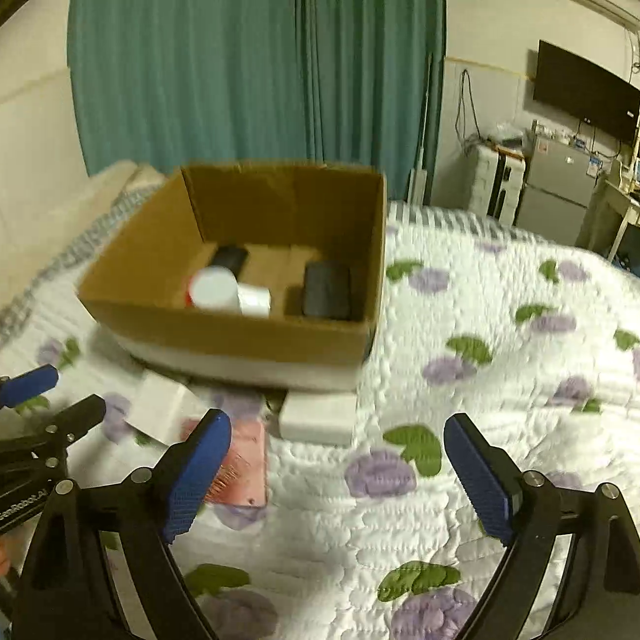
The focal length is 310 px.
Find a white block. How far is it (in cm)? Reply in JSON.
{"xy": [320, 418], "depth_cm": 20.7}
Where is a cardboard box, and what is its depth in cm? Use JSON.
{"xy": [293, 214], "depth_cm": 30.8}
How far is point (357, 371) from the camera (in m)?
0.197
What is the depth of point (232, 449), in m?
0.206
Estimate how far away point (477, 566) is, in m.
0.121
